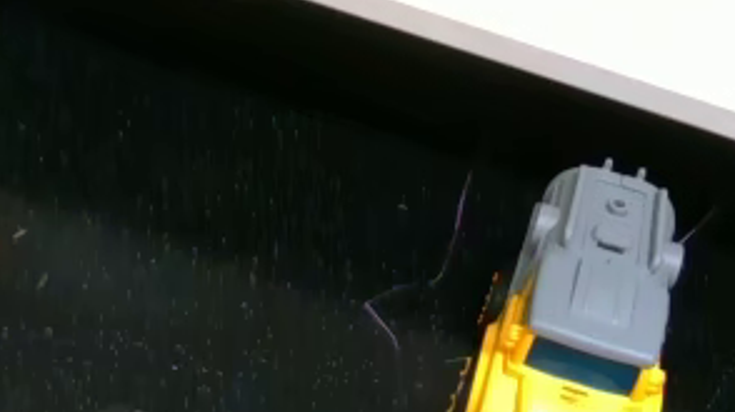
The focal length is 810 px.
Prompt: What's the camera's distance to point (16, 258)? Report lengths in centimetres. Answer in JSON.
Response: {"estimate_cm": 31.1}

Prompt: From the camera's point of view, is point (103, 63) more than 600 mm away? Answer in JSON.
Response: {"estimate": false}

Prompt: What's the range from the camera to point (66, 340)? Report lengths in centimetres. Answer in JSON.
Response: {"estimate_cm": 28.5}

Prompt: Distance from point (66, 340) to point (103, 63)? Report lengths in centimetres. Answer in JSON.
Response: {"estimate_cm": 17.3}

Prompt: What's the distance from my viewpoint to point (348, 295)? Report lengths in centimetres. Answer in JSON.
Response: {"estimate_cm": 31.3}

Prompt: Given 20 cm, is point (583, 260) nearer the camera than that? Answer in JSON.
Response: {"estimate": false}

